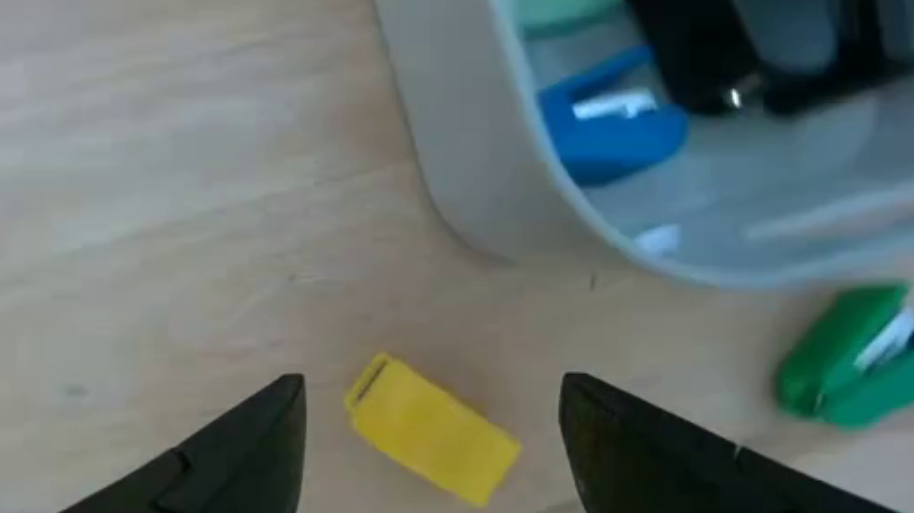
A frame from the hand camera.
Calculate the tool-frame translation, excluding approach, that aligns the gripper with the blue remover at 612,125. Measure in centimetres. 4.1cm right, 4.5cm up.
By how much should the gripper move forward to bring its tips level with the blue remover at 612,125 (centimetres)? 3.7cm.
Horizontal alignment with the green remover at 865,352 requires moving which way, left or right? Right.
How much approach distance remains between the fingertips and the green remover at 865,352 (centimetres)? 3.5cm.
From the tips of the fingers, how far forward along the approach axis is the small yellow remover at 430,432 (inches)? 0.5in.
